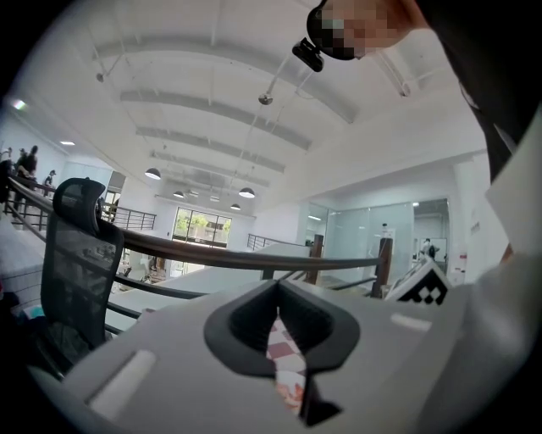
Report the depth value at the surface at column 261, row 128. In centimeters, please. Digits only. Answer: 275.5
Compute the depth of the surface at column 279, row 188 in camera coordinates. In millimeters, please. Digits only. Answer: 4552
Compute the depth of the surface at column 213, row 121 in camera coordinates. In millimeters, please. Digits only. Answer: 2670
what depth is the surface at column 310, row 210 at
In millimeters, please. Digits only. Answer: 4072
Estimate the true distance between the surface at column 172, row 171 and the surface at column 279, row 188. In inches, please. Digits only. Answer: 186.0
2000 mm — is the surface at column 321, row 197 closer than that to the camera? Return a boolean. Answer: False
